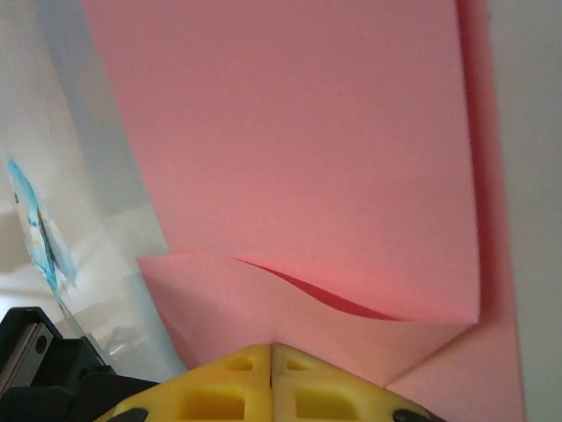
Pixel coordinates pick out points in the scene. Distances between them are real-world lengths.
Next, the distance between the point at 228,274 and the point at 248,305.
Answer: Just about 9 mm.
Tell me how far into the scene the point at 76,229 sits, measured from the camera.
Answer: 271 mm from the camera.
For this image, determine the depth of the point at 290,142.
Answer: Depth: 65 mm.
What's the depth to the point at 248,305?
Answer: Close to 92 mm.
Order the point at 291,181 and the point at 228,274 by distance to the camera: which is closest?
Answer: The point at 291,181 sits closer.
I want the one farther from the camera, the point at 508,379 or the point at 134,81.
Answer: The point at 134,81, by depth.
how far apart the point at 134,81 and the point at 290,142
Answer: I'd say 58 mm.
